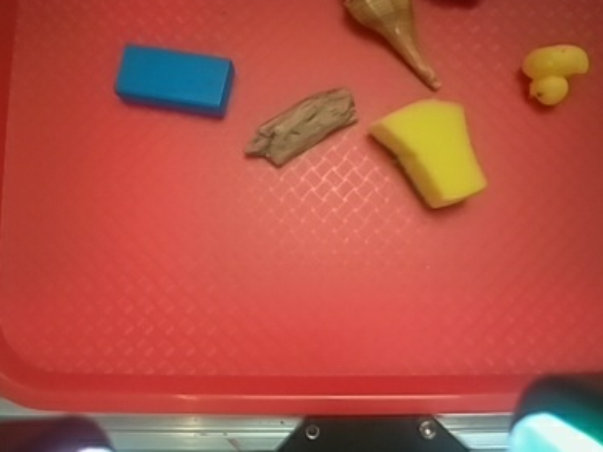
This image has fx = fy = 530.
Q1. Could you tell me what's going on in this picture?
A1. A few small items are spread out on a red tray, including a blue block, a piece of driftwood, a yellow sponge-like chunk, a seashell and a little yellow duck. The lower part of the tray is empty, and parts of the gripper show along the bottom edge.

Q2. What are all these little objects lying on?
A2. A textured red tray

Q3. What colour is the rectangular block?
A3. Blue

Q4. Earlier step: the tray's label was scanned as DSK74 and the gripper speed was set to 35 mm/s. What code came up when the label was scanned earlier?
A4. The scanned label code was DSK74.

Q5. what is distance between the yellow duck @ (554, 71) and the spiral seashell @ (387, 18)
Give it in centimetres.
A5. 9.4 centimeters.

Q6. Need depth of the spiral seashell @ (387, 18) from the camera. Give it in centimetres.
A6. 29.3 centimeters.

